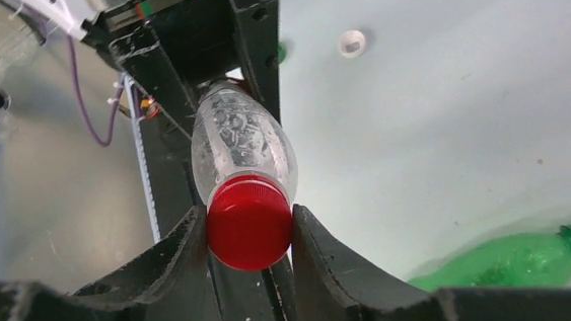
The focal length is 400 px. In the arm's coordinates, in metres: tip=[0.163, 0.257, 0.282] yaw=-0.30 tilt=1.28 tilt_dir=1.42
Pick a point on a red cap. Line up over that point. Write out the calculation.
Red cap: at (248, 223)
Going straight down, the gripper lands at: (250, 212)
Gap right in the image: about 0.003 m
Gap up in the image: about -0.005 m
Image right, in the arm's axes = (cos(yaw), sin(yaw)) = (cos(-0.30), sin(-0.30)) = (0.955, -0.296)
Image up, in the arm's axes = (-sin(yaw), cos(yaw)) = (0.296, 0.955)
Move = gap right * image right + gap up * image up = 0.003 * (0.955, -0.296) + (-0.005) * (0.296, 0.955) = (0.001, -0.006) m
Goal = tip + move = (0.163, 0.257) + (0.001, -0.006) = (0.164, 0.251) m
Length of the move = sqrt(0.001^2 + (-0.006)^2) = 0.006 m
Lined up before the move (within 0.02 m)? 0.006 < 0.02, so yes
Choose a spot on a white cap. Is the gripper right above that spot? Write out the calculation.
White cap: at (352, 44)
Going straight down, the gripper lands at: (250, 212)
Gap right in the image: about 0.002 m
Gap up in the image: about 0.255 m
Image right, in the arm's axes = (cos(yaw), sin(yaw)) = (cos(-0.30), sin(-0.30)) = (0.955, -0.296)
Image up, in the arm's axes = (-sin(yaw), cos(yaw)) = (0.296, 0.955)
Move = gap right * image right + gap up * image up = 0.002 * (0.955, -0.296) + 0.255 * (0.296, 0.955) = (0.077, 0.243) m
Goal = tip + move = (0.163, 0.257) + (0.077, 0.243) = (0.240, 0.500) m
Length of the move = sqrt(0.077^2 + 0.243^2) = 0.255 m
Lined up (within 0.02 m)? 0.255 >= 0.02, so no
